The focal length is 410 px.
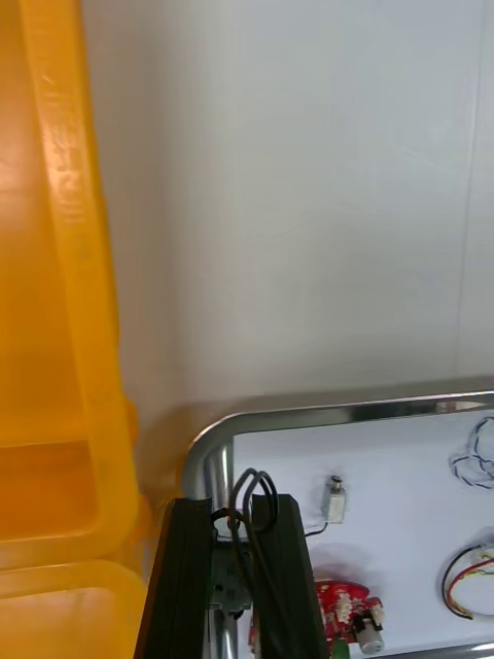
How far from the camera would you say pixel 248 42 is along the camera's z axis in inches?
7.47

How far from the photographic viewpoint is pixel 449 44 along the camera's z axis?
200 mm

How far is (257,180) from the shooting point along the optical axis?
8.11 inches

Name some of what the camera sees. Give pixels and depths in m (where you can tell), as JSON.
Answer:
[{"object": "thin black cable", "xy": [235, 500]}, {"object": "shiny metal tray", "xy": [309, 413], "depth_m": 0.208}]

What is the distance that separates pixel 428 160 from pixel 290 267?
9.3 cm

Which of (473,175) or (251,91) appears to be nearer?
(251,91)

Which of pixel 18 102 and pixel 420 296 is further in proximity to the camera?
pixel 420 296

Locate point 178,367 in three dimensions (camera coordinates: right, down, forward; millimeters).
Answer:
(-33, 26, 226)

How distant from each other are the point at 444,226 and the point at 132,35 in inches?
7.31

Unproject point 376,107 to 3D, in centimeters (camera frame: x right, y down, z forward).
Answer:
(7.1, -10.8, 20.4)

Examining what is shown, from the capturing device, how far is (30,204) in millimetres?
195

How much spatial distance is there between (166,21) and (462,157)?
16.5 cm

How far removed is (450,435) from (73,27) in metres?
0.281

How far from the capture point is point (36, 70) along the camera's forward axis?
0.409 feet

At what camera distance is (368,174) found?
21.2cm

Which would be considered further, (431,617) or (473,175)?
(431,617)

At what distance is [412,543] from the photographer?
0.275 m

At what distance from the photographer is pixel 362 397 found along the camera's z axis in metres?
0.243
